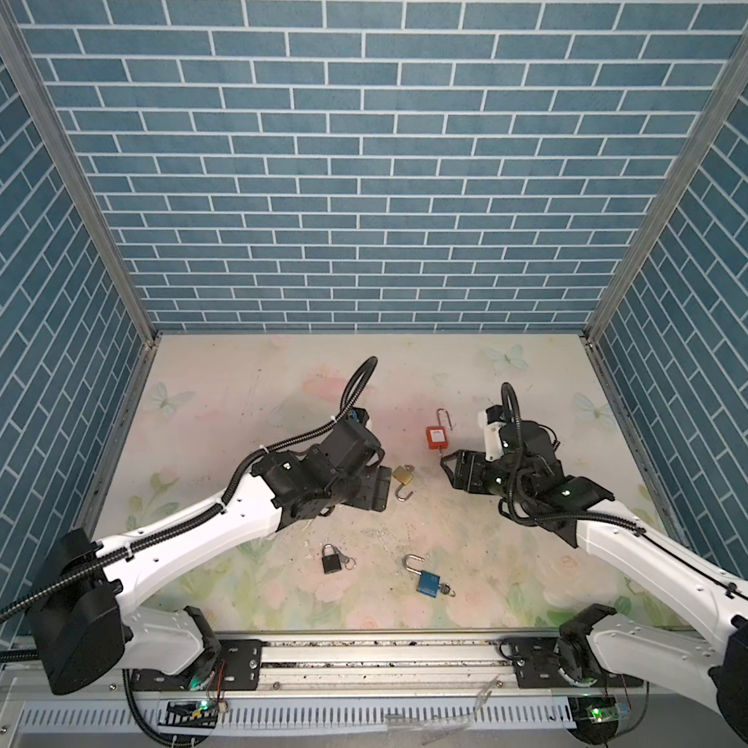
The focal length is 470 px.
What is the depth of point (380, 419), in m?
1.072
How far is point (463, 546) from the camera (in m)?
0.884
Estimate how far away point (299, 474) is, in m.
0.556
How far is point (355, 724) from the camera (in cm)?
71.0
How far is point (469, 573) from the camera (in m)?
0.850
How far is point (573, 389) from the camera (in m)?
1.130
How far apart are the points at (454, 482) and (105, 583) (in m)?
0.523
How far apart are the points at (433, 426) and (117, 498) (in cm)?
67.9
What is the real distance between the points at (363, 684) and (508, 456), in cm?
43.6
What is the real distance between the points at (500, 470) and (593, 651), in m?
0.266
